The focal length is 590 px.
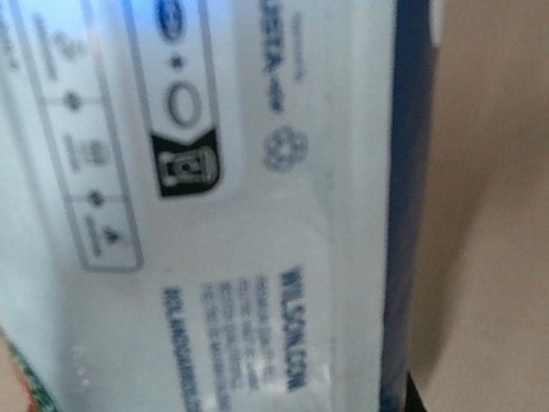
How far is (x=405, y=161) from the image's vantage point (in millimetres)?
73

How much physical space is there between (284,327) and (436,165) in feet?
0.345

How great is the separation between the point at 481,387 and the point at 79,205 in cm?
16.9

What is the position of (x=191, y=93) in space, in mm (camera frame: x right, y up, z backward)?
(-8, 12, -59)

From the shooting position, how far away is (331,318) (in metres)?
0.079

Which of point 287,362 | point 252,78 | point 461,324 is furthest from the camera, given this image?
point 461,324

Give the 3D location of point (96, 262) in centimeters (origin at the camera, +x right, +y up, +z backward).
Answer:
(-2.1, -0.7, -7.1)

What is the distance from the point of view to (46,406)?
0.277 feet

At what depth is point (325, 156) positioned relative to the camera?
0.067 metres

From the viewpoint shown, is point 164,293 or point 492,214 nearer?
point 164,293

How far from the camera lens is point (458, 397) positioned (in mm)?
199

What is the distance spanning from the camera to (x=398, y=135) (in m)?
0.070

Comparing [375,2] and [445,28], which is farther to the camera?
[445,28]

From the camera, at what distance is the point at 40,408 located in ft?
0.279

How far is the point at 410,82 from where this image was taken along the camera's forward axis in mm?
67

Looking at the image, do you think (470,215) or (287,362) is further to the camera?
(470,215)

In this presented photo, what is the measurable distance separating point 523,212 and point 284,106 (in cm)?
13.0

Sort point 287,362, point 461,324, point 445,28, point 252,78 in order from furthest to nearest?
point 461,324 > point 445,28 > point 287,362 > point 252,78

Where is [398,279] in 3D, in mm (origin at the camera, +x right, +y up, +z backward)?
(17, -10, -82)

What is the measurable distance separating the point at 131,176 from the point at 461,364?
0.161 m

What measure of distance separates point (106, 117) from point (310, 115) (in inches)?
0.84

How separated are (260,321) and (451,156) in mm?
108

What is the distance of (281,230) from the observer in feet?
0.228
